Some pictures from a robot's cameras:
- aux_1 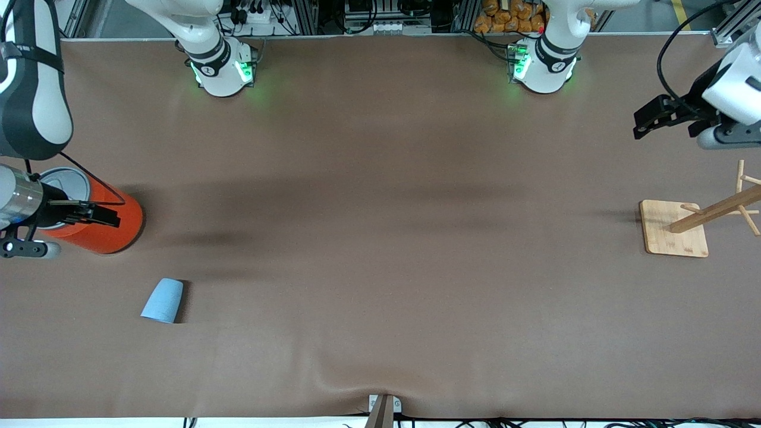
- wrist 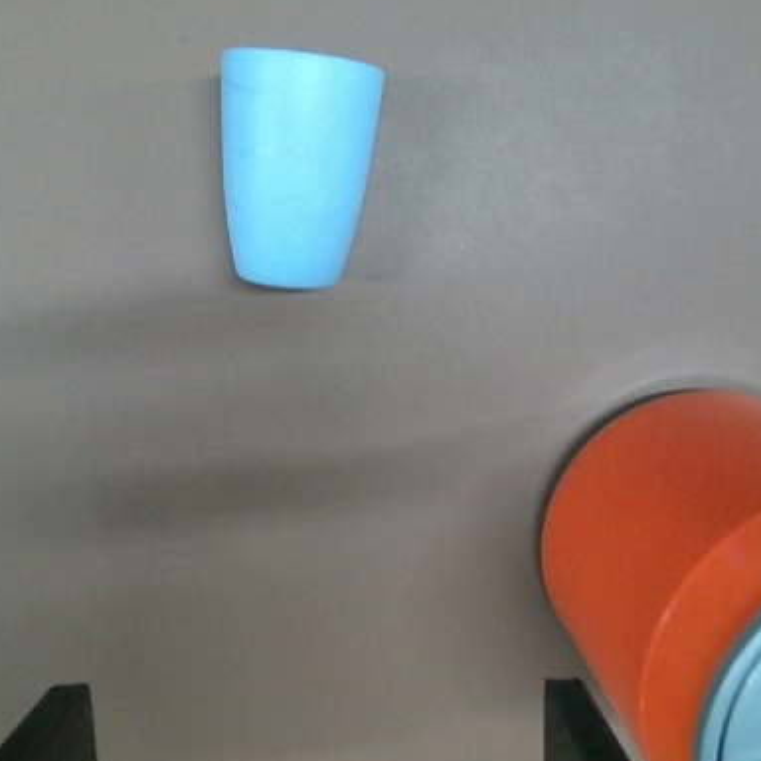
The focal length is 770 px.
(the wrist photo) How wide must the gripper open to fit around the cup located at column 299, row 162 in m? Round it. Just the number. 0.07
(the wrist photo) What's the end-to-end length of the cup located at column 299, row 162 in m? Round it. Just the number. 0.11
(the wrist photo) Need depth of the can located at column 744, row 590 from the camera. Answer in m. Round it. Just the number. 0.27
